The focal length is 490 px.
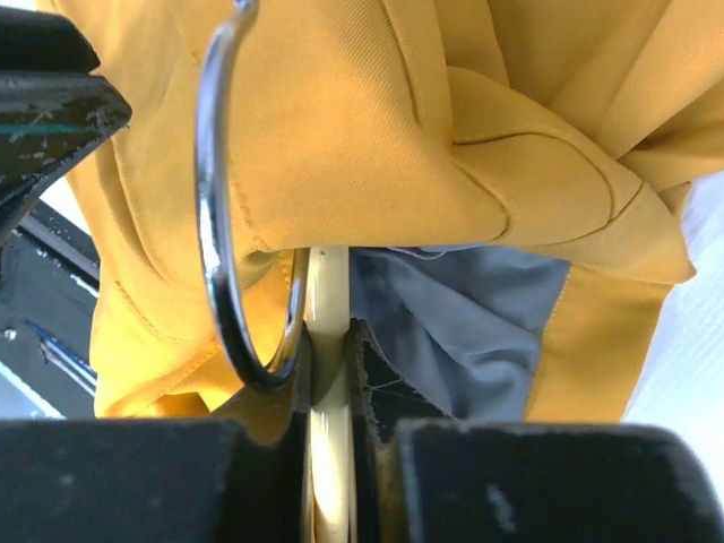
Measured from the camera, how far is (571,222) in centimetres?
12.8

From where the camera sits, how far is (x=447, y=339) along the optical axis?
19.8 cm

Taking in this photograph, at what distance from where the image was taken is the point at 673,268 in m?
0.18

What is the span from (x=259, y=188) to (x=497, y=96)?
7.2 cm

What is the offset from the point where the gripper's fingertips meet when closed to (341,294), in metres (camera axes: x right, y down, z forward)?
(0.004, -0.012, -0.027)

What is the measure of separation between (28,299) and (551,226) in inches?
14.06

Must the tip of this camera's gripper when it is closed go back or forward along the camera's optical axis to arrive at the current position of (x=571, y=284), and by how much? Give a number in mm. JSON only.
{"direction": "forward", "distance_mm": 50}

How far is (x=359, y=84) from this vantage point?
92 mm

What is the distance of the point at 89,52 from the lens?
0.393 ft

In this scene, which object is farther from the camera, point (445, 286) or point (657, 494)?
point (445, 286)

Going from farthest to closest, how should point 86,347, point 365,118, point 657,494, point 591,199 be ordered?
1. point 86,347
2. point 591,199
3. point 365,118
4. point 657,494

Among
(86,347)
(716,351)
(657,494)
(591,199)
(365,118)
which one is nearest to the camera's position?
(657,494)

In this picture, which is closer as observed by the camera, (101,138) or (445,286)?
(101,138)

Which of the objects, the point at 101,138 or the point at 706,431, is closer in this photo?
the point at 101,138

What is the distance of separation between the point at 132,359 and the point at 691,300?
215 mm

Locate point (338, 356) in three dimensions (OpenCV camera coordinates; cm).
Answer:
(-0.5, 1.9, 10.9)

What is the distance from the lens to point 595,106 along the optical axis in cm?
15.1

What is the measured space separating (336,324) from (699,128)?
0.426 feet

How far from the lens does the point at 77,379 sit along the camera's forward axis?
1.091ft

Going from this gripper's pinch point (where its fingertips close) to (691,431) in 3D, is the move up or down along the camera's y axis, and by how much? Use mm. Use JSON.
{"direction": "down", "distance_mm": 48}

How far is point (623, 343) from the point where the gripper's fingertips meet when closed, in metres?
0.12

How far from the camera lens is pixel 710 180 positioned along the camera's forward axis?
0.18 meters

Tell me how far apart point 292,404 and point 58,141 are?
0.08 metres

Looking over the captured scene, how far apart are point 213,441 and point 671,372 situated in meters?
0.22

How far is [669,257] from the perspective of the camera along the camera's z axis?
0.560 feet

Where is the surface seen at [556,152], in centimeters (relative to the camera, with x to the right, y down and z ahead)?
(4.9, -3.0, 12.6)

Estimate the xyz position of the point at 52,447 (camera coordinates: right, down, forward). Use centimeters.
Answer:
(-2.1, 1.2, 3.2)
